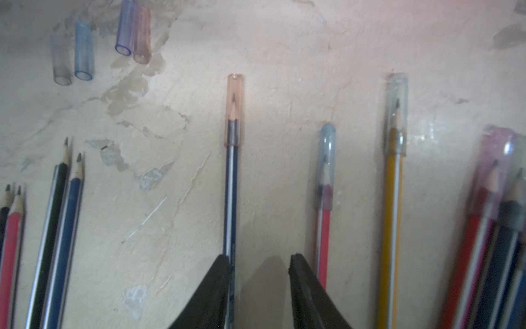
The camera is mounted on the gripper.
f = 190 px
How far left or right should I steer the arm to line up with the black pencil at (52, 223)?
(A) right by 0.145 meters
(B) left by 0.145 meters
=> (B)
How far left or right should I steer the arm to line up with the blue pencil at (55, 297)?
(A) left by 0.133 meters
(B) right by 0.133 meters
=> (A)
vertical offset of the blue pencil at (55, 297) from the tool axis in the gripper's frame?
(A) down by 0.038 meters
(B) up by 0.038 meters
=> (A)
